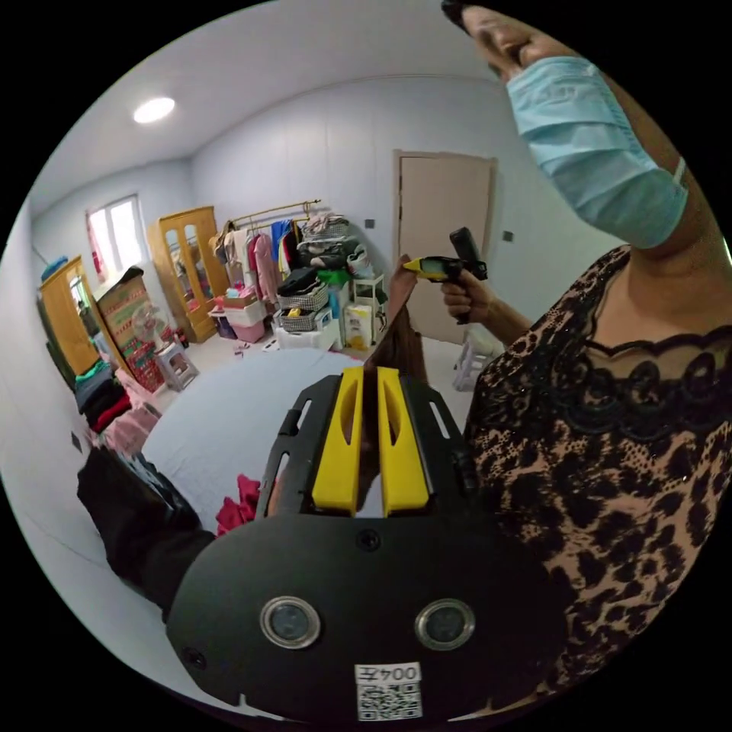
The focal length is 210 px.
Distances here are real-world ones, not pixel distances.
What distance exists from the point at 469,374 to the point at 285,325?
2002mm

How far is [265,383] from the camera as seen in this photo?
44.48 inches

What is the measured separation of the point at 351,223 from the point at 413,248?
2.722 ft

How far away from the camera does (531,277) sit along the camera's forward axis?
2.026 m

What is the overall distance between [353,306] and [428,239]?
4.012 ft

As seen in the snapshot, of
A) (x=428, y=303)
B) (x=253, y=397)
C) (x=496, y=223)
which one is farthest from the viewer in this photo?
(x=428, y=303)

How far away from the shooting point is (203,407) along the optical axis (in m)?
1.001

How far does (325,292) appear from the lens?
2193mm

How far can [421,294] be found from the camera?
2.691 m

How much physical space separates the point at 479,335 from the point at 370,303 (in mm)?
1326

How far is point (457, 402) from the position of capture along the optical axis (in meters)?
2.102

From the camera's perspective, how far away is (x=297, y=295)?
2.045 m

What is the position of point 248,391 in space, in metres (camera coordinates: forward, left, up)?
(1.085, 0.672, -0.102)

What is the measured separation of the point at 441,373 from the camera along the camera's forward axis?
2520 mm

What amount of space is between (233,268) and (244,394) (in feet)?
8.639

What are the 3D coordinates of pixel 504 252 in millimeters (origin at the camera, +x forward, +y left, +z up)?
(1989, -1579, 1413)

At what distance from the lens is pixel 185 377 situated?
2.175 m

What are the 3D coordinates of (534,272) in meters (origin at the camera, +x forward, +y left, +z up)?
(1.977, -2.004, 1.215)

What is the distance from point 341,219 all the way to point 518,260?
2.107 meters

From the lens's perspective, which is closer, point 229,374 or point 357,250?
point 229,374

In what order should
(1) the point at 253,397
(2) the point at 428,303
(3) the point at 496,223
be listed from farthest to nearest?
1. (2) the point at 428,303
2. (3) the point at 496,223
3. (1) the point at 253,397

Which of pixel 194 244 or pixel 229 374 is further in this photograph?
pixel 194 244
